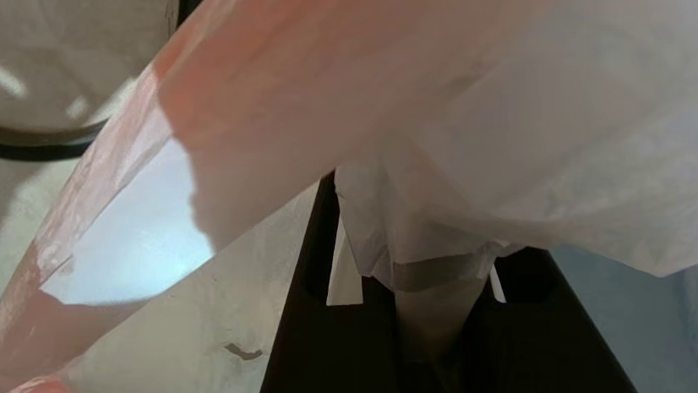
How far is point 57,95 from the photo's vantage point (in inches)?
14.08

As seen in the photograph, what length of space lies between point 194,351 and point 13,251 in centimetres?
16.3

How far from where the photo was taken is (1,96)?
36.0 cm

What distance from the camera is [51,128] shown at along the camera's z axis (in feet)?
1.212

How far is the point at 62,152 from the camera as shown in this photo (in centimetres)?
37.0

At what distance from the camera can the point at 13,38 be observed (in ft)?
1.109

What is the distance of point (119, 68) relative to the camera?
0.346 m

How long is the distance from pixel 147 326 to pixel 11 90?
0.706 ft

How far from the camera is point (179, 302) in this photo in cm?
45.3

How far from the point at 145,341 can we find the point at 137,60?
0.816 ft

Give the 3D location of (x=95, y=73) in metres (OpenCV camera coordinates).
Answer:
(-0.161, -0.079, 0.348)

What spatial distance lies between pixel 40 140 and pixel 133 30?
0.349 ft

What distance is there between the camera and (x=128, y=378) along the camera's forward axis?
0.500 metres

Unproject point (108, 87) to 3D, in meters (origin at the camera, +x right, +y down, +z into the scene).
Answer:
(-0.155, -0.071, 0.353)

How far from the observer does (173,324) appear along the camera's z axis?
464mm

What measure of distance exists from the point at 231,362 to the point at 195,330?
0.150 ft

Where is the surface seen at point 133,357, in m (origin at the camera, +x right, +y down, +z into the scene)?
(-0.186, 0.138, 0.486)
